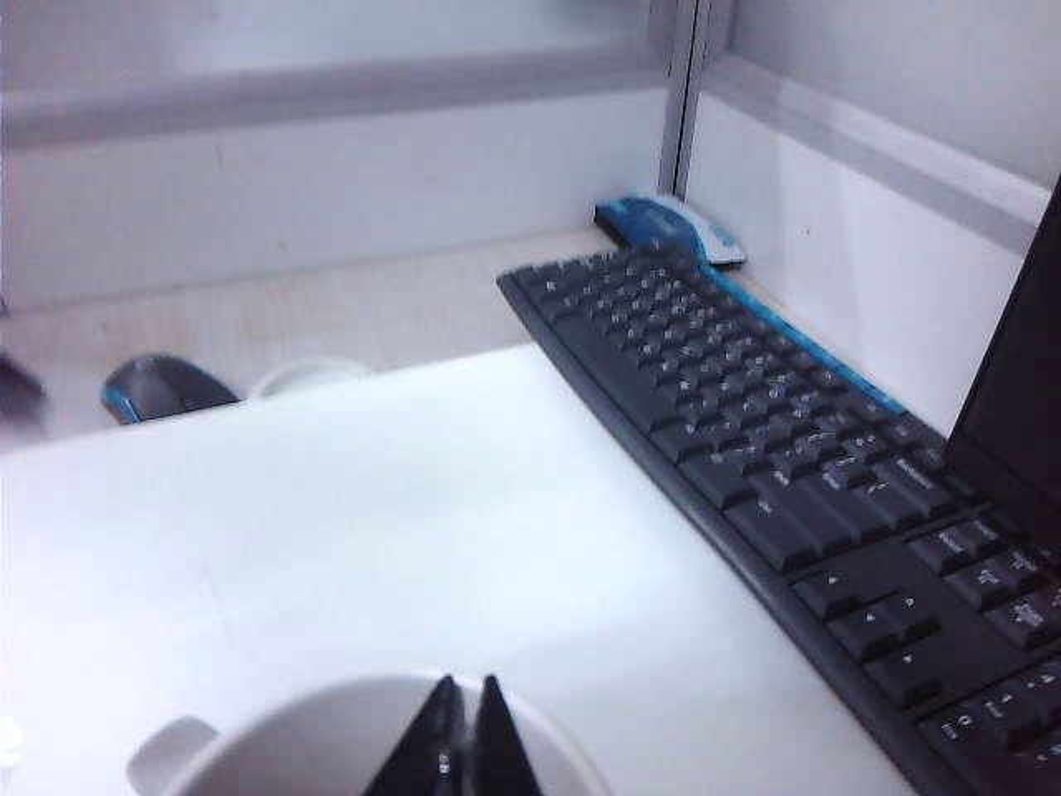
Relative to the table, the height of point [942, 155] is 10 centimeters.
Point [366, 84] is 9 centimeters above the table.
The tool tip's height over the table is 17 centimeters.
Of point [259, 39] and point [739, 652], point [259, 39] is higher.
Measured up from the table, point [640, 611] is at 0 centimeters.
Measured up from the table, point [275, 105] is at 8 centimeters.
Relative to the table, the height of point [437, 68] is 10 centimeters.
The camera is 25 centimeters above the table.
